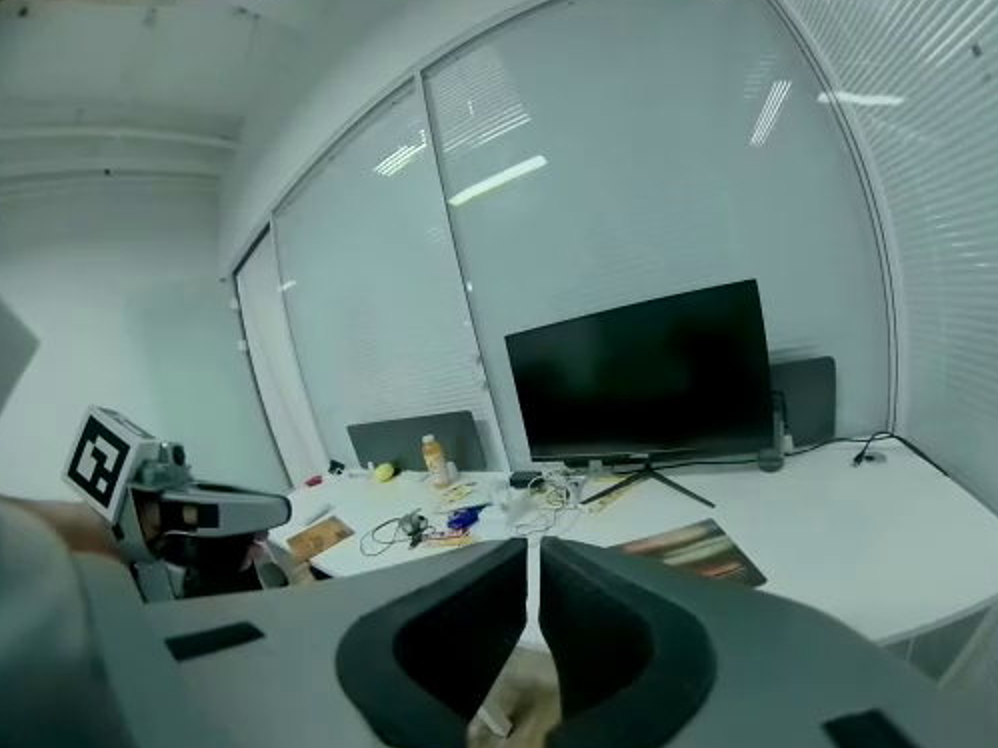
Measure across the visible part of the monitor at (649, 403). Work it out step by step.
Physical span ≈ 35.7 cm
Endpoints: (629, 306), (660, 457)
Span in the image = √((660 - 629)² + (457 - 306)²) = 154 px
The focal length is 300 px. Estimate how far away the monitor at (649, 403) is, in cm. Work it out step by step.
Depth = focal length × physical span / span in the image = 300 × 35.7 / 154 = 69.5 cm
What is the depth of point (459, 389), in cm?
106.3
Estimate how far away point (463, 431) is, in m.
1.074
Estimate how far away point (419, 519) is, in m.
0.802
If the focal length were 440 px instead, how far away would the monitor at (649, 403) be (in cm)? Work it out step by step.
Depth = focal length × physical span / span in the image = 440 × 35.7 / 154 = 102.0 cm
